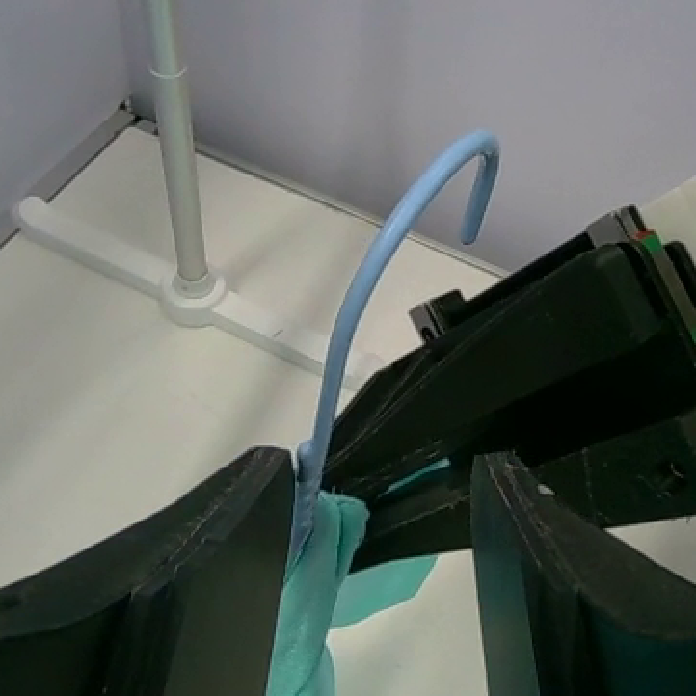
fingertips to the shirt at [303, 677]: 6.7 centimetres
